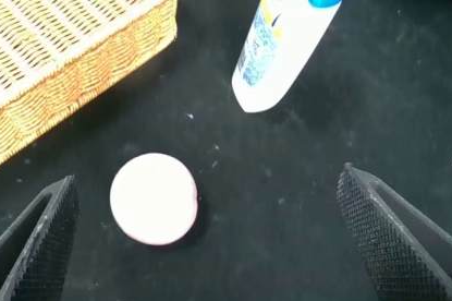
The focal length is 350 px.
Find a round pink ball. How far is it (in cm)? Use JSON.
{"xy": [153, 197], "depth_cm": 25.6}
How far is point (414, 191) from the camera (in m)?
0.32
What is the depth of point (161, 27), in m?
0.32
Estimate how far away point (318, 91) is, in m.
0.34
